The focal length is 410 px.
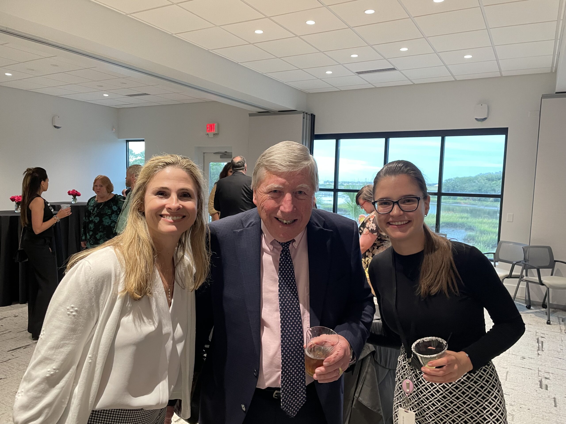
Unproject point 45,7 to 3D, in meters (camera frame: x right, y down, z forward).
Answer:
(-2.20, -1.90, 3.80)

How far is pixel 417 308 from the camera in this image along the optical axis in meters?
1.46

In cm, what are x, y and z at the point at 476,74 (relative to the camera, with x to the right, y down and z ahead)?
(302, -215, 641)

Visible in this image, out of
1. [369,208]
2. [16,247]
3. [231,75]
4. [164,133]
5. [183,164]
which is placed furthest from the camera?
[164,133]

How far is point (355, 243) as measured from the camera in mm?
1536

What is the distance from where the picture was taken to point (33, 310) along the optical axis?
169 inches

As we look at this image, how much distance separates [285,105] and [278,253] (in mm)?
6586

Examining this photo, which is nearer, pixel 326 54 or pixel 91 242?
pixel 91 242

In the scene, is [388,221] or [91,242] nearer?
[388,221]

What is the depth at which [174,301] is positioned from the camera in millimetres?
1293

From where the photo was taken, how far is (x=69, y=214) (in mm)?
4828

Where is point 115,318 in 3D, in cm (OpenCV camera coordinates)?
(-47, 30, 115)

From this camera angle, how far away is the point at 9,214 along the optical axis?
17.1 feet

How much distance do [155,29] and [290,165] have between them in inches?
173

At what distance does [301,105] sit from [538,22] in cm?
448

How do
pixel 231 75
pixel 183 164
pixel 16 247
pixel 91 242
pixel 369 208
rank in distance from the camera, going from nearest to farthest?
1. pixel 183 164
2. pixel 369 208
3. pixel 91 242
4. pixel 16 247
5. pixel 231 75

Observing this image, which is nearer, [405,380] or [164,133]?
[405,380]

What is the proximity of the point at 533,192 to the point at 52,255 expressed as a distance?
662cm

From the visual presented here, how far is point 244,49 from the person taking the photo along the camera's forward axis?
5531mm

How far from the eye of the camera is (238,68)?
6410mm

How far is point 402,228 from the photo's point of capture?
1.48 m

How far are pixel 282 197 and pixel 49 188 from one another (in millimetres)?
9129

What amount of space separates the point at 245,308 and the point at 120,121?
10342 millimetres
